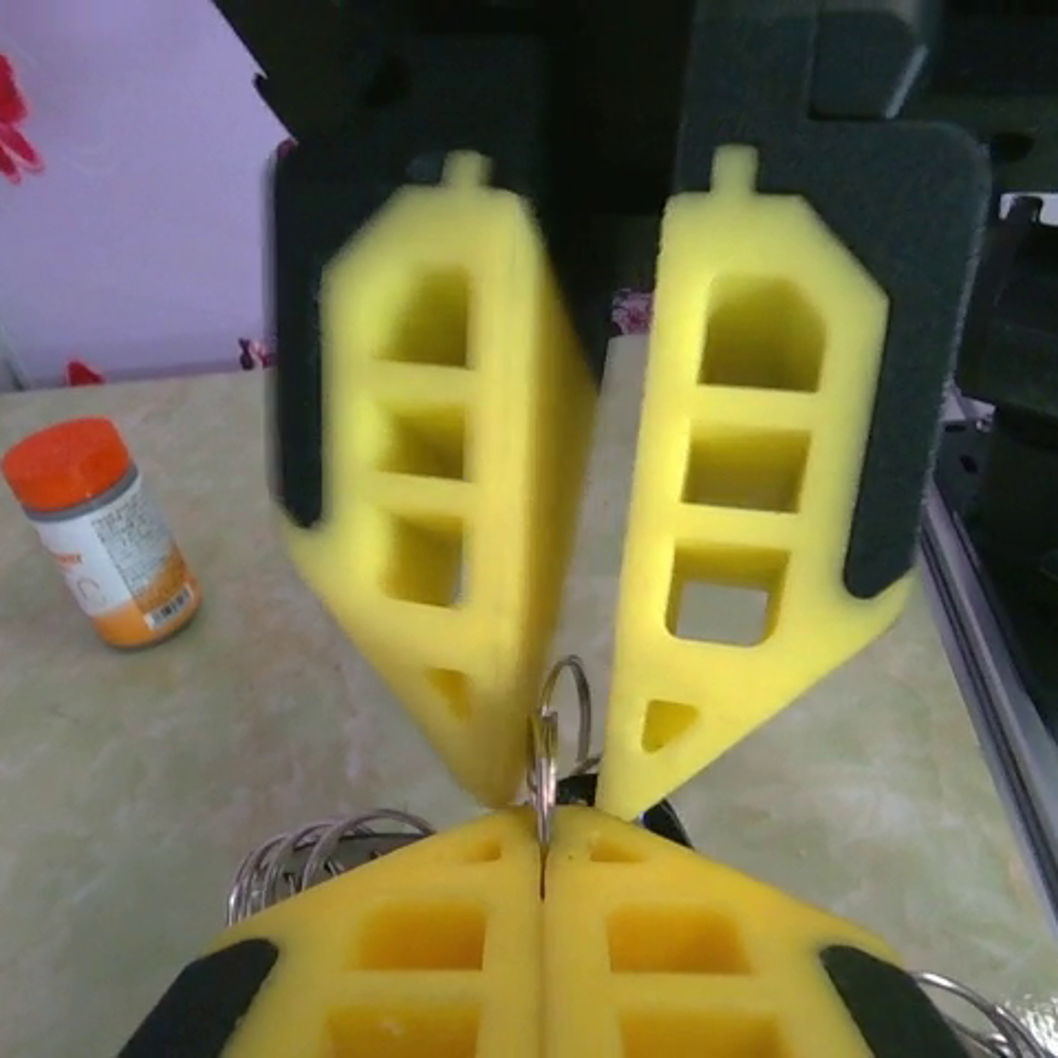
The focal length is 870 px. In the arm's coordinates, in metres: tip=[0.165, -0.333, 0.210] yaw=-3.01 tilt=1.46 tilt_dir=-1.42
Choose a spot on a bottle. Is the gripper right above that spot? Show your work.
Bottle: pixel (76, 479)
Spot straight below the gripper: (543, 799)
Error right in the picture ≈ -0.227 m
Error up in the picture ≈ 0.259 m
Picture right, in the arm's axes = (cos(yaw), sin(yaw)) = (cos(-3.01), sin(-3.01)) = (-0.991, -0.131)
Picture up, in the arm's axes = (-sin(yaw), cos(yaw)) = (0.131, -0.991)
Move = error right * picture right + error up * picture up = -0.227 * (-0.991, -0.131) + 0.259 * (0.131, -0.991) = (0.259, -0.227) m
New position = tip + move = (0.165, -0.333) + (0.259, -0.227) = (0.424, -0.560) m
Length of the move = sqrt(0.259^2 + (-0.227)^2) = 0.344 m
Lined up (within 0.02 m)? 0.344 >= 0.02, so no
